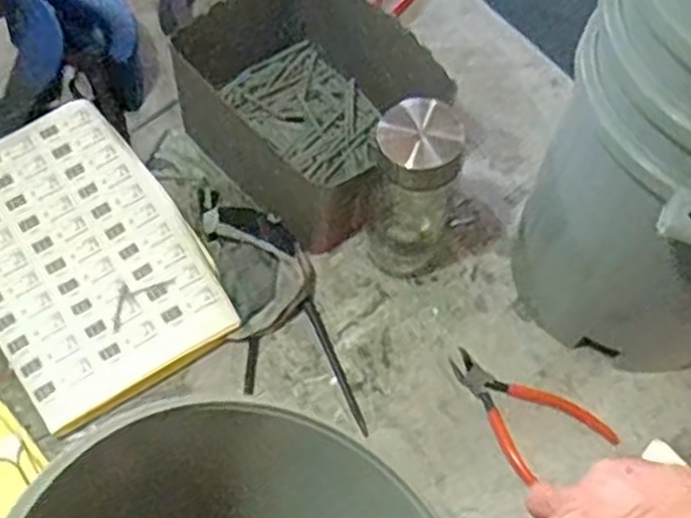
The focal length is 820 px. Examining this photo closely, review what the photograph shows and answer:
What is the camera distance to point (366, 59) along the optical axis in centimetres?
83.1

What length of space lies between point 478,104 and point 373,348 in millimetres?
323

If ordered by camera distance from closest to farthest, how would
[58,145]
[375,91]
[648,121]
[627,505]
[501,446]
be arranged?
1. [627,505]
2. [648,121]
3. [501,446]
4. [58,145]
5. [375,91]

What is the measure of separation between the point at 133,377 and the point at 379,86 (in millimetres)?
382

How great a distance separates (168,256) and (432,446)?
283 millimetres

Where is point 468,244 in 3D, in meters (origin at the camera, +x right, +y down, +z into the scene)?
(0.119, -0.014, 0.800)

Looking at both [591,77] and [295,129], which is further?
[295,129]

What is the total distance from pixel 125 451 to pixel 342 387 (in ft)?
0.69

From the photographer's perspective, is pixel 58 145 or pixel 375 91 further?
pixel 375 91

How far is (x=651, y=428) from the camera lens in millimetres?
717

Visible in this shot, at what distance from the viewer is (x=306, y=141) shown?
83.8cm

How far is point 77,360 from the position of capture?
2.228 ft

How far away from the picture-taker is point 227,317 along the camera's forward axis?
71.9cm

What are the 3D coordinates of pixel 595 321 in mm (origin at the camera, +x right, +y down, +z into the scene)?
(222, 55, 745)

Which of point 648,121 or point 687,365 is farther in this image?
point 687,365

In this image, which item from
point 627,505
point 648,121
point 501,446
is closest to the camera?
point 627,505

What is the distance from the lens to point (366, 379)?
0.72 meters

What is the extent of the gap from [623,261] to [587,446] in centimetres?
16.2

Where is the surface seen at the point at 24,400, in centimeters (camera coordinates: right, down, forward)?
(-26.9, 11.9, 67.8)

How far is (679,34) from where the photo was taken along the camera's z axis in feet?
1.50

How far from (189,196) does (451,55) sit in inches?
13.35

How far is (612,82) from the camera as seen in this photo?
526 mm

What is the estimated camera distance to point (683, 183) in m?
0.51
